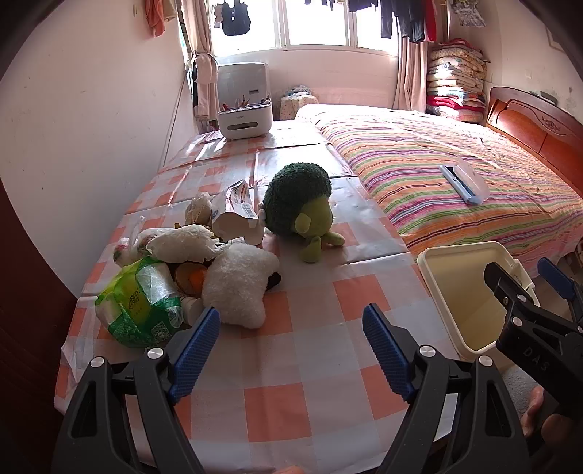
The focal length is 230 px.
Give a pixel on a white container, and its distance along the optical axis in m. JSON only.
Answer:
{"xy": [246, 118], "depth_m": 0.709}

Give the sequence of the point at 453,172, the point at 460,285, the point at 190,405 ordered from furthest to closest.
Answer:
the point at 453,172, the point at 460,285, the point at 190,405

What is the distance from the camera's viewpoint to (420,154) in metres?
0.578

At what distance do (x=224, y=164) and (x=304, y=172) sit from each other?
392 mm

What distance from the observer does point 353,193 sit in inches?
16.60

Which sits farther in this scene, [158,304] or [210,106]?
[210,106]

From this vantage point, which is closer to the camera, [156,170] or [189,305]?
[189,305]

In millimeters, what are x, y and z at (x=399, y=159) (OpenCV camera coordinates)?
(299, -219, 546)

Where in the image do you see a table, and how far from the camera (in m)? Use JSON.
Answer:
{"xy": [313, 299], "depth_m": 0.250}

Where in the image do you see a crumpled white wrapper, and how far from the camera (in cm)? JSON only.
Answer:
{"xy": [182, 243], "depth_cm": 23.0}

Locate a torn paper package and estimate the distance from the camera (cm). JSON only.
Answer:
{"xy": [235, 211], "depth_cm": 31.8}

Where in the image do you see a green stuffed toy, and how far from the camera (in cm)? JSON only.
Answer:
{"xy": [302, 208], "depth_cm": 28.3}

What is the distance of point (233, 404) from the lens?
161 millimetres

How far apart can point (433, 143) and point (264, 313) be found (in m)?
0.862

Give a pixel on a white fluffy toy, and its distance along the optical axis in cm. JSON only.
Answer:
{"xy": [238, 283], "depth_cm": 21.8}

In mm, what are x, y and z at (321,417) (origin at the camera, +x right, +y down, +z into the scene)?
(26, 159, 149)

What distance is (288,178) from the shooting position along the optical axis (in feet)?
0.915

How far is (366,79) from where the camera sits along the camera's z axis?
2153 mm

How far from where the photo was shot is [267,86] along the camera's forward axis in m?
1.748

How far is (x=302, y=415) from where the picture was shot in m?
0.153

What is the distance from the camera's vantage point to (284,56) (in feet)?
6.411

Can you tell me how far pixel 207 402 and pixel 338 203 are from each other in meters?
0.362

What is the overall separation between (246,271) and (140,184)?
838 millimetres
